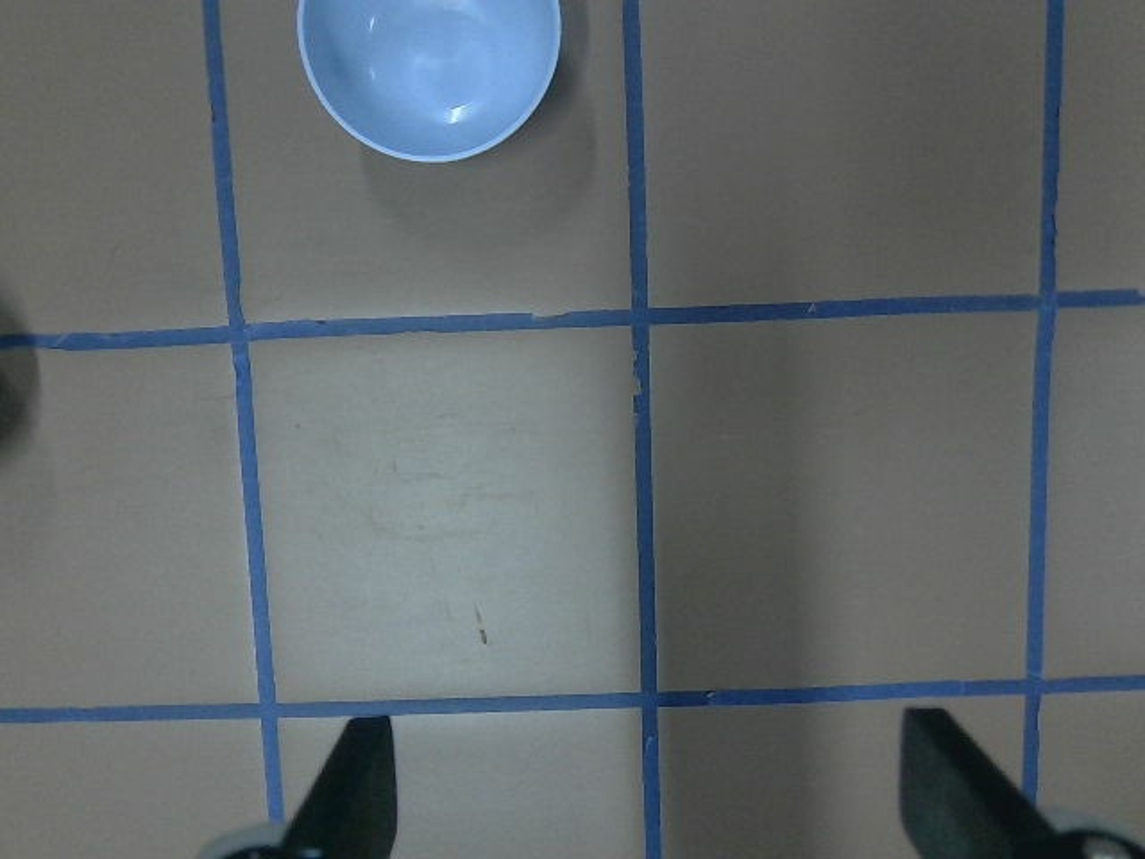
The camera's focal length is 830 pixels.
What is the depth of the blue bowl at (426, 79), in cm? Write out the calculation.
True size ≈ 12.7 cm
Opposite edges: (310, 80), (550, 80)
Apparent size = 550 − 310 = 240 px
Distance from the camera = focal length × true size / apparent size = 830 × 12.7 / 240 = 43.9 cm
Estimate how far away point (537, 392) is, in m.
0.50
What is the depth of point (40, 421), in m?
0.51
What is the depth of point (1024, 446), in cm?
50.5
